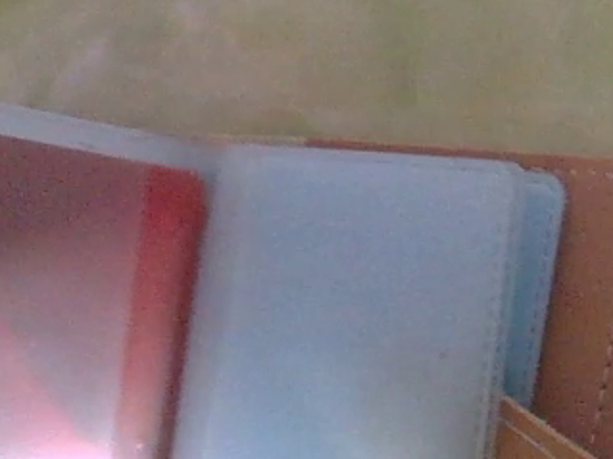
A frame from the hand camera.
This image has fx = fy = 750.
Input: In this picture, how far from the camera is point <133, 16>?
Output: 166 mm.
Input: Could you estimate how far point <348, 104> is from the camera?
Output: 129 mm.
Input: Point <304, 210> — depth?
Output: 113 mm.
